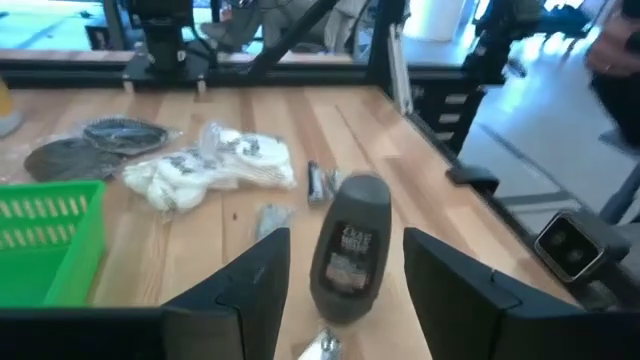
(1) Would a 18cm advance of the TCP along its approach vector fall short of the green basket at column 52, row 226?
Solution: no
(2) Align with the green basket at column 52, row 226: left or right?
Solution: Left!
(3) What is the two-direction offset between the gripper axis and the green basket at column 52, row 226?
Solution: 21.8cm to the left, 6.0cm down
